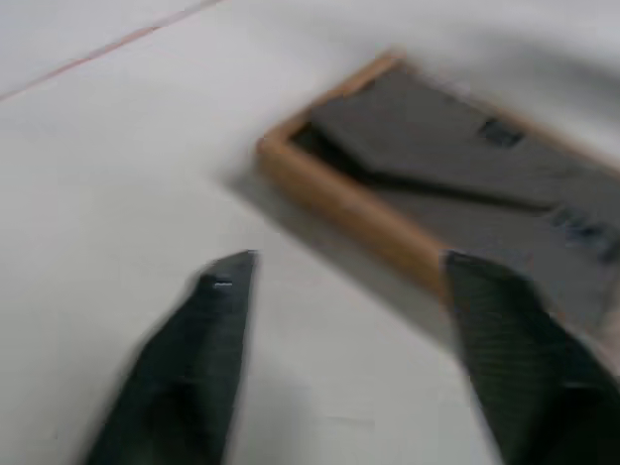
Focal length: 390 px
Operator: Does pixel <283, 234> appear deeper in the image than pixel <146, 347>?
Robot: yes
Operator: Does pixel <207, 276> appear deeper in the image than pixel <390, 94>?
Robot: no
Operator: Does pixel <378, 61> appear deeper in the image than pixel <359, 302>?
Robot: yes
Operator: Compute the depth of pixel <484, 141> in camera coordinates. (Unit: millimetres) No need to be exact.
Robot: Looks like 209 mm.
